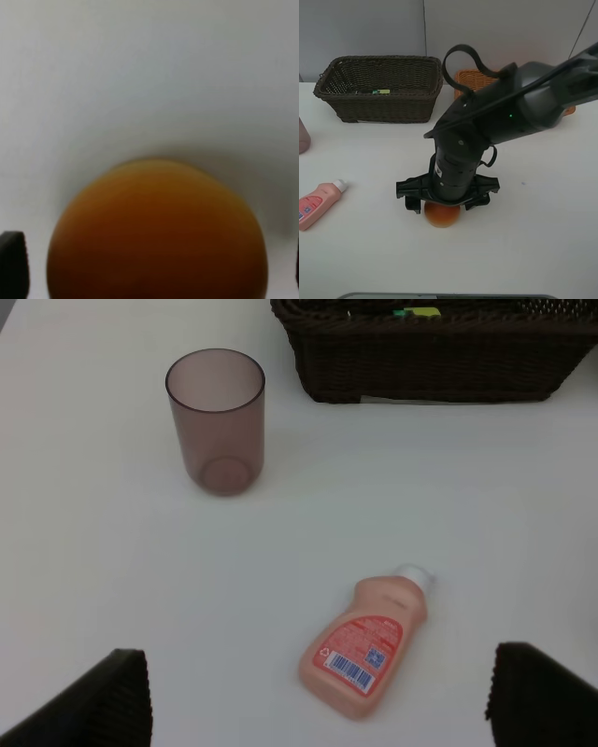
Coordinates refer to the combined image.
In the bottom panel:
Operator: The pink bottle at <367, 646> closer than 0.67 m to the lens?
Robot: Yes.
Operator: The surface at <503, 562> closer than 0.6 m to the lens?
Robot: Yes.
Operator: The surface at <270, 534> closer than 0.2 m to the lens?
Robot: No.
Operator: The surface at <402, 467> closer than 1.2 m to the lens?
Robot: Yes.
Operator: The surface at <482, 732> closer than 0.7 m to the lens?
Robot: Yes.
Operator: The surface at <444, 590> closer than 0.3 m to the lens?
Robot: No.
